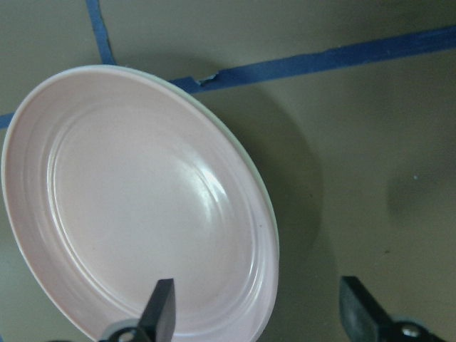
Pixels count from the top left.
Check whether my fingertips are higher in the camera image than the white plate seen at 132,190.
No.
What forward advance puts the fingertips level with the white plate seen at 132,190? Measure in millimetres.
69 millimetres.
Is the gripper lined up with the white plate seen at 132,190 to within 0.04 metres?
No.
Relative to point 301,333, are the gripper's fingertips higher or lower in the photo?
Higher.
